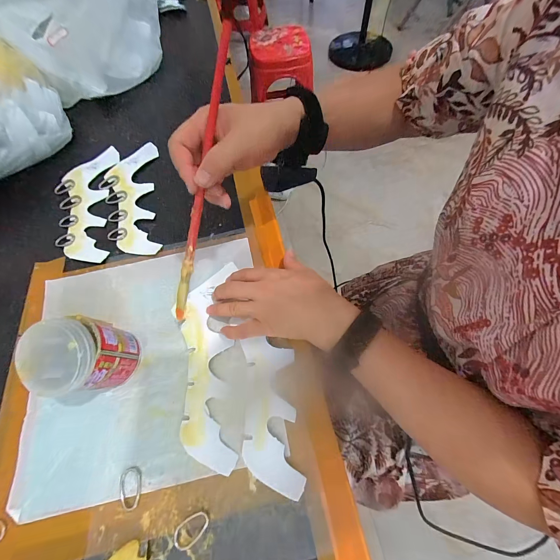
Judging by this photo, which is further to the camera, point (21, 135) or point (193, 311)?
point (21, 135)

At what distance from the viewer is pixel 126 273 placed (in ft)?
1.138

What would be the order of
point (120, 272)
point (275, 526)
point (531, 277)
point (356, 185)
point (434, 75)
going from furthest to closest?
point (356, 185) → point (120, 272) → point (434, 75) → point (275, 526) → point (531, 277)

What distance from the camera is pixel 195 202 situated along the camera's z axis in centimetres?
24.3

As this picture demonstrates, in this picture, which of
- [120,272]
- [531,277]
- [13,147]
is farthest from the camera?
[13,147]

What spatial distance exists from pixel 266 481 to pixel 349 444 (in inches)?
7.07

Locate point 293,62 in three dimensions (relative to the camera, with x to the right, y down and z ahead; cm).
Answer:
(6.0, -98.1, 117.0)

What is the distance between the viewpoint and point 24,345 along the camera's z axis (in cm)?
22.5

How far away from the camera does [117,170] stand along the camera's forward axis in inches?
16.67

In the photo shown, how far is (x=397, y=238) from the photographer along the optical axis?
1.282m

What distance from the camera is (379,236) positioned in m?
1.281

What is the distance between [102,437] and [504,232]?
1.320 feet

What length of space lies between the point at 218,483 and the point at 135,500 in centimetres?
8.1

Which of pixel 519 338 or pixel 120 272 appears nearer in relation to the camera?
pixel 519 338

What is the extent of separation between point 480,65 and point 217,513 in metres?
0.465

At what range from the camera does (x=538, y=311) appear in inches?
6.36

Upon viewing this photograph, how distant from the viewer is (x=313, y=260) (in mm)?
1255

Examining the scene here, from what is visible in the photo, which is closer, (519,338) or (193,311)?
(519,338)

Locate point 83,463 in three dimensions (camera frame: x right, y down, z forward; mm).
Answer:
(-198, 185, 261)

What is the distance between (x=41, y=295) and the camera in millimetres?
341

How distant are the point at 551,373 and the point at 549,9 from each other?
23.0 centimetres

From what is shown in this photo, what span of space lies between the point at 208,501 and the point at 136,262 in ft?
0.940

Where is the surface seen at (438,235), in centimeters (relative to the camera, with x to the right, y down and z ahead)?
(15.3, -4.3, 25.1)
